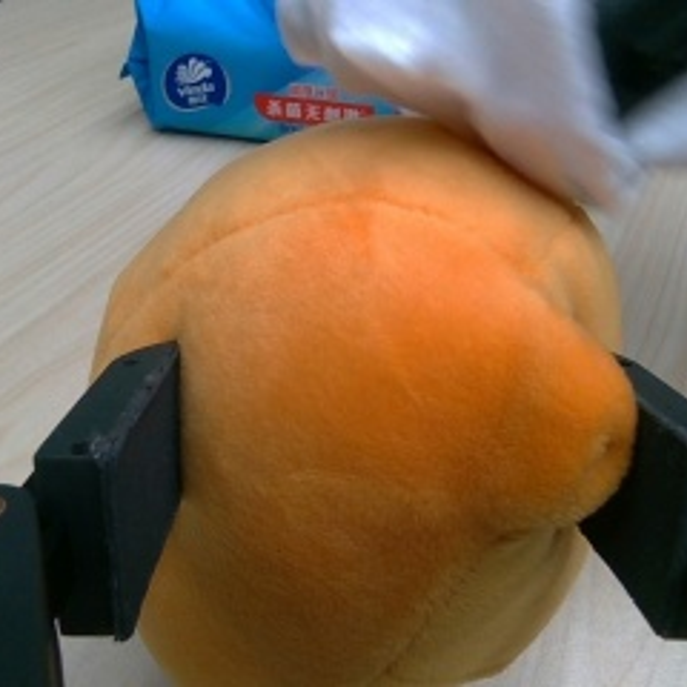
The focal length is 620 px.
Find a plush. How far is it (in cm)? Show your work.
Location: (373, 284)
Endpoints: (183, 435), (619, 369)
Apparent size = sqrt((619 - 183)^2 + (435 - 369)^2) = 441 px
Physical size: about 5.6 cm
Distance = focal length * physical size / apparent size = 620 * 5.6 / 441 = 7.9 cm
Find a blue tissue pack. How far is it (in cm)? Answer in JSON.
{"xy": [221, 84], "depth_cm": 31.2}
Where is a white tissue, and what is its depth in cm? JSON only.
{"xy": [488, 64], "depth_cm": 8.9}
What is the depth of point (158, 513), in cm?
7.8
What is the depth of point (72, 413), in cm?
7.3
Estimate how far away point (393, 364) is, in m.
0.07
